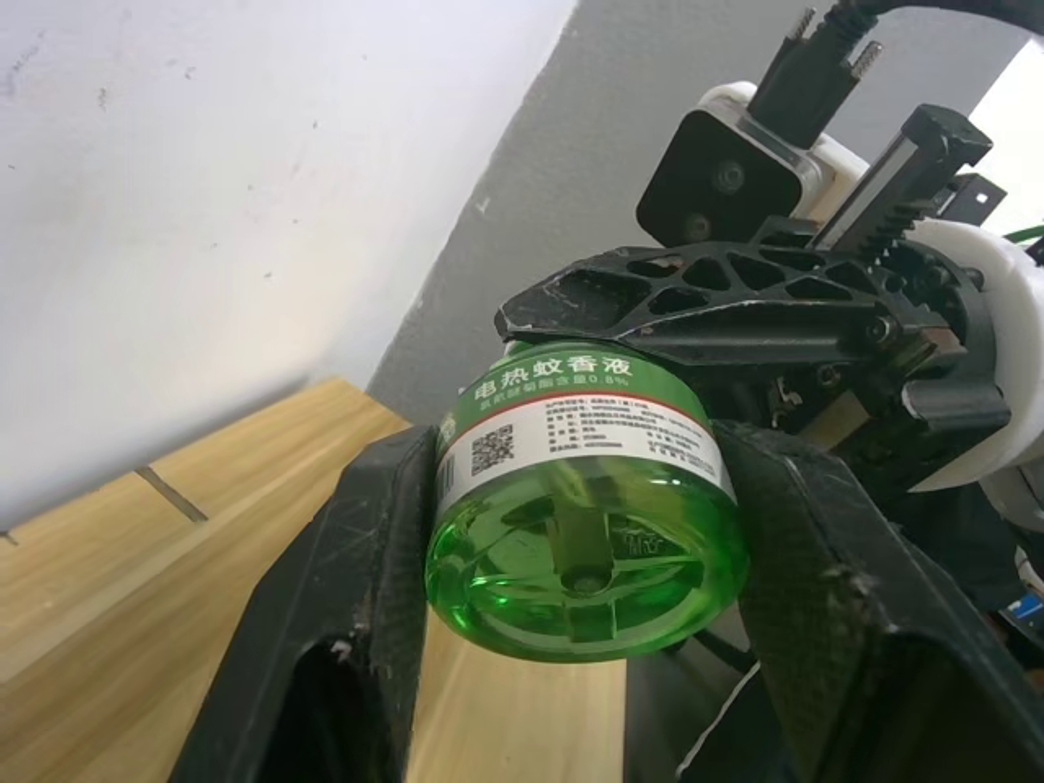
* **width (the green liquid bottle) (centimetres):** 3.7
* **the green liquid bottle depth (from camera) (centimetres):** 7.8
